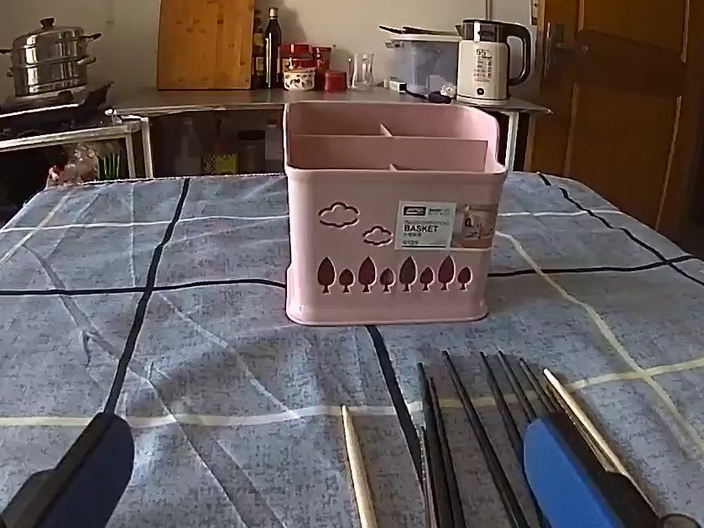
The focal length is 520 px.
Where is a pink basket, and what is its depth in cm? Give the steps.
Pixel: (395, 190)
Opposite edges: (289, 213), (496, 213)
Span in the image = 496 - 289 = 207 px
True span ≈ 13.8 cm
Depth = focal length · true span / span in the image = 520 · 13.8 / 207 = 34.7 cm
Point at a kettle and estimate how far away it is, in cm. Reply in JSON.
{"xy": [483, 50], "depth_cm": 125.9}
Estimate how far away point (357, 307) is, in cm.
36.2
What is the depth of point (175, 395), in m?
0.28
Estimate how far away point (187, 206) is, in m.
0.57
